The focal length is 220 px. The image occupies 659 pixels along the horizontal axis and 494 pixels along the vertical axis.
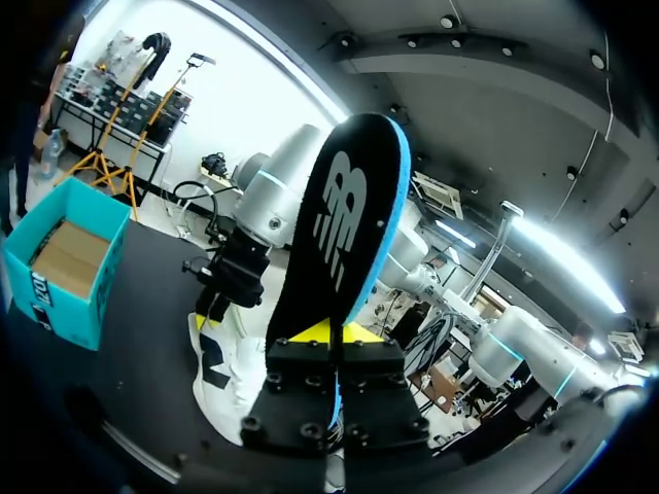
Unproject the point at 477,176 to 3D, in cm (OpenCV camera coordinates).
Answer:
(292.1, -134.3, 359.4)

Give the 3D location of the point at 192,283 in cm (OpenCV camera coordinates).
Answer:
(-49.8, 14.5, 63.2)

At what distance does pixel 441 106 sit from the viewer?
2.655 meters

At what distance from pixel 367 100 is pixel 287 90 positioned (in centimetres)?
141.4

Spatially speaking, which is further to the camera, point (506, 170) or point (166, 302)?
point (506, 170)

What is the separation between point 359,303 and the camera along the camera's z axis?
102 mm

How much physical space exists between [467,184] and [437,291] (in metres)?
4.451

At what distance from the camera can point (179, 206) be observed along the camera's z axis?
104.41 inches

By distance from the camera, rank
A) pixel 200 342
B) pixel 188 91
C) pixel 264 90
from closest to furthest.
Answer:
pixel 200 342 < pixel 188 91 < pixel 264 90

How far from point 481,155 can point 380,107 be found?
2.057m

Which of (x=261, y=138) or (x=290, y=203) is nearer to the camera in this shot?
(x=290, y=203)

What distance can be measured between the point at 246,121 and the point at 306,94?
1.070 metres

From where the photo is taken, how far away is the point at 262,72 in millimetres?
2317

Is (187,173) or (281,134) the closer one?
(187,173)

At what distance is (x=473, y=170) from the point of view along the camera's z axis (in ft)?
11.601

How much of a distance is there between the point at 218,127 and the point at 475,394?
576.9cm

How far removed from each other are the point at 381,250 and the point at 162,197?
11.610 feet

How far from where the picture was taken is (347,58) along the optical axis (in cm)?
228.4

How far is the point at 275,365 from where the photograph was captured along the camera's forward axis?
69 millimetres

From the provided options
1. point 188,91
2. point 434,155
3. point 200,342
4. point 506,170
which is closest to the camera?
point 200,342

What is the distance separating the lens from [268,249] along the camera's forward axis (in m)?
0.314

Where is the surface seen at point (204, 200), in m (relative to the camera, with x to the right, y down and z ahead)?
(-2.036, -0.660, 2.927)

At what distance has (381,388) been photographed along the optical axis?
6.4 cm
